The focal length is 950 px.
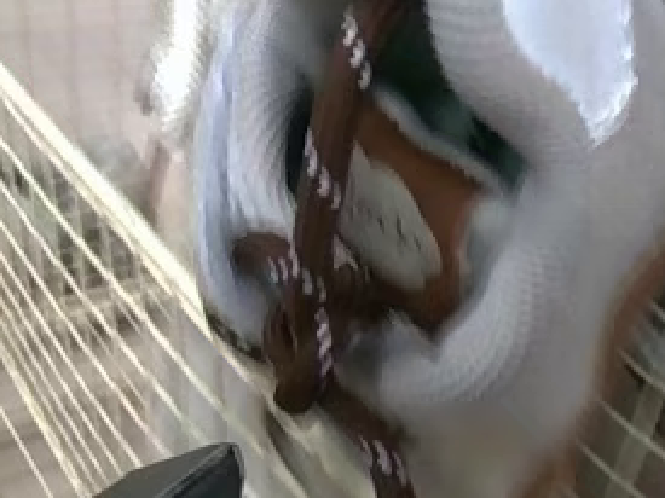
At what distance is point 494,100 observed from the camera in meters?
0.089

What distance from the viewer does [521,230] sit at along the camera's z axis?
0.301 feet

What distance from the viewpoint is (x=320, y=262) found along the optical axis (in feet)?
0.318

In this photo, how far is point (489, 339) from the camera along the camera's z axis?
9.3cm

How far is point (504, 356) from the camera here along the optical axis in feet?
0.305

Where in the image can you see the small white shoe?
(472, 143)

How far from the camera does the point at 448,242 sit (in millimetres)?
97

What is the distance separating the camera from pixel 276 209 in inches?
4.17

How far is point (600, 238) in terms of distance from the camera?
92mm
